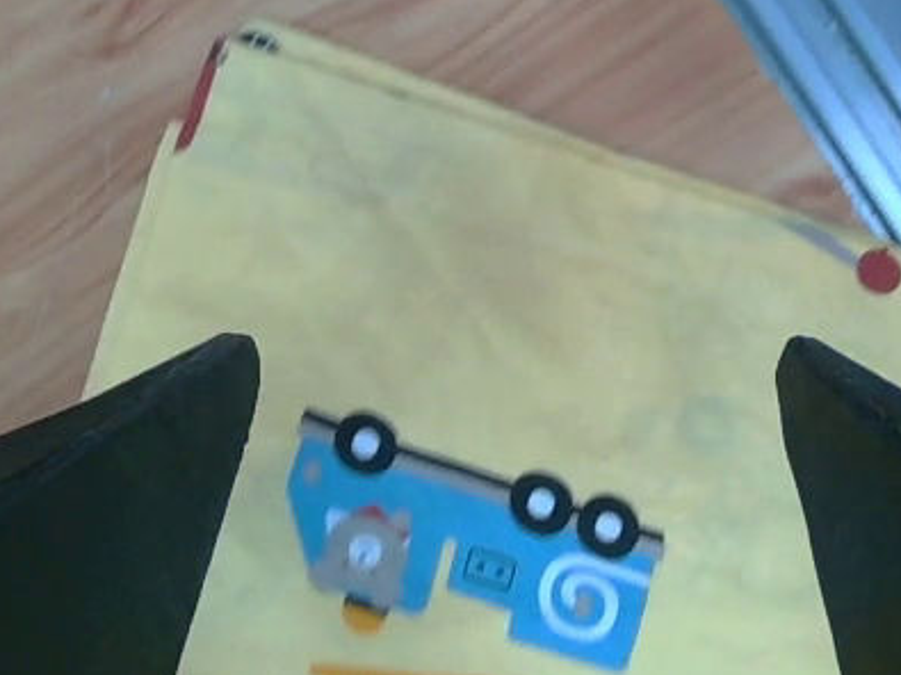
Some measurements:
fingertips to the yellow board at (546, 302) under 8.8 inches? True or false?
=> True.
